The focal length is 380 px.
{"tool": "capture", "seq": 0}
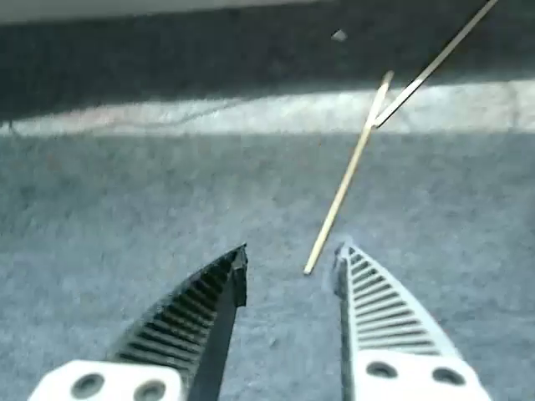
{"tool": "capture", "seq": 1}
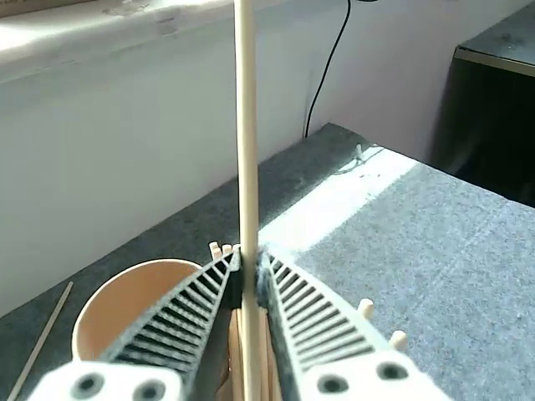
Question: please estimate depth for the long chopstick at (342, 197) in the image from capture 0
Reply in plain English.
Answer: The distance between the camera and the long chopstick at (342, 197) in the image from capture 0 comes out to 0.283 metres.

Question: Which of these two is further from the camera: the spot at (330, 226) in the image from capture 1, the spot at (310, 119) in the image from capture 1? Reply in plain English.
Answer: Of the spot at (330, 226) in the image from capture 1 and the spot at (310, 119) in the image from capture 1, the camera is farther from the spot at (310, 119) in the image from capture 1.

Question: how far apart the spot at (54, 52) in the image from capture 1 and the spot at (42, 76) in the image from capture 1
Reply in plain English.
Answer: As the crow flies, the spot at (54, 52) in the image from capture 1 to the spot at (42, 76) in the image from capture 1 is 0.031 metres.

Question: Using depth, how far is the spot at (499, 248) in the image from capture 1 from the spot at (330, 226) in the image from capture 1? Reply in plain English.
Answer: The distance of the spot at (499, 248) in the image from capture 1 from the spot at (330, 226) in the image from capture 1 is about 0.200 metres.

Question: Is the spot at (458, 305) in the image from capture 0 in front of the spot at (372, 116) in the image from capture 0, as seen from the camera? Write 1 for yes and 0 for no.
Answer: 1

